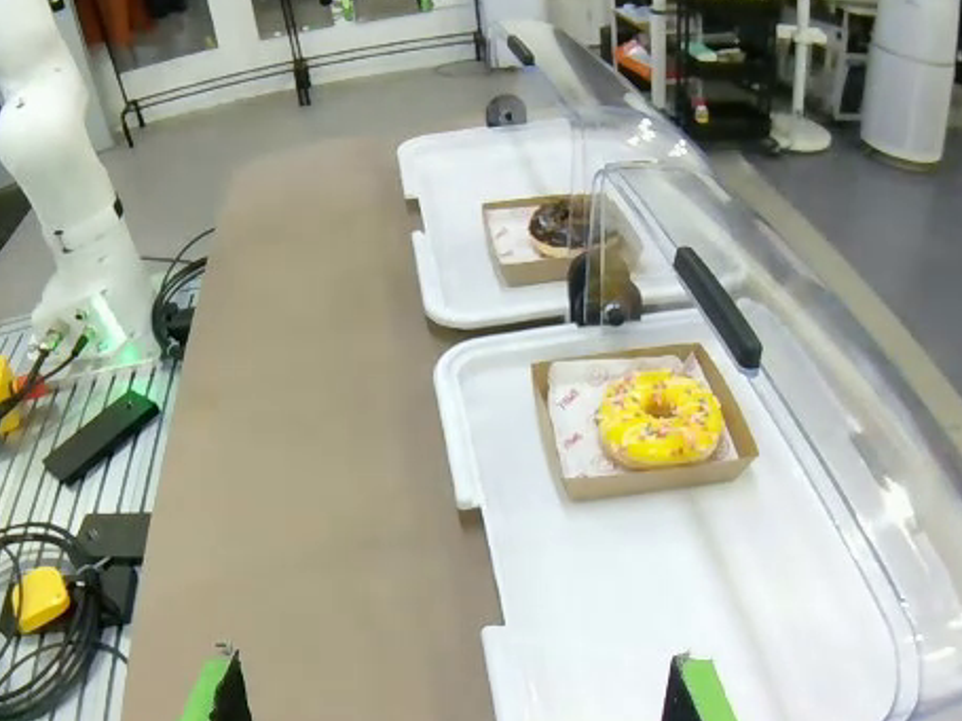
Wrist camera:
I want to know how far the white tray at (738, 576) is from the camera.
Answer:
about 464 millimetres
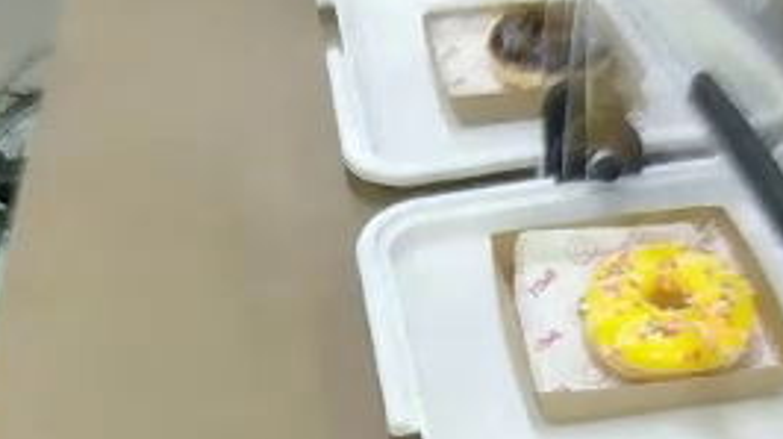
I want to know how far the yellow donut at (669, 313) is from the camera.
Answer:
about 528 millimetres
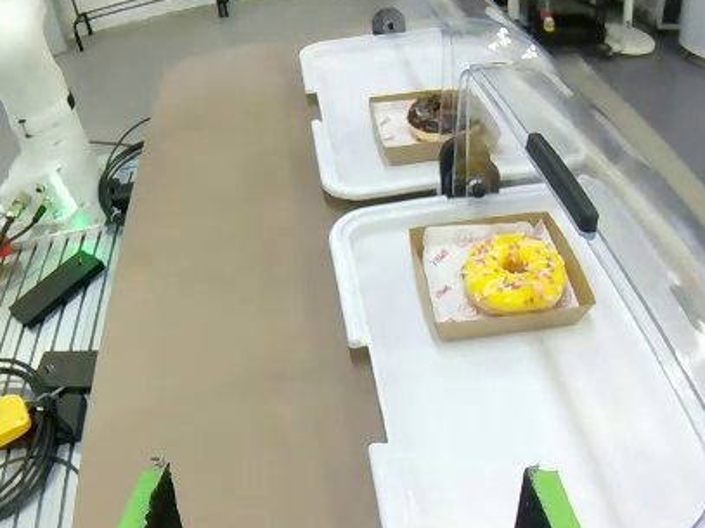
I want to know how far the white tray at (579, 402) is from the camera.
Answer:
about 463 millimetres
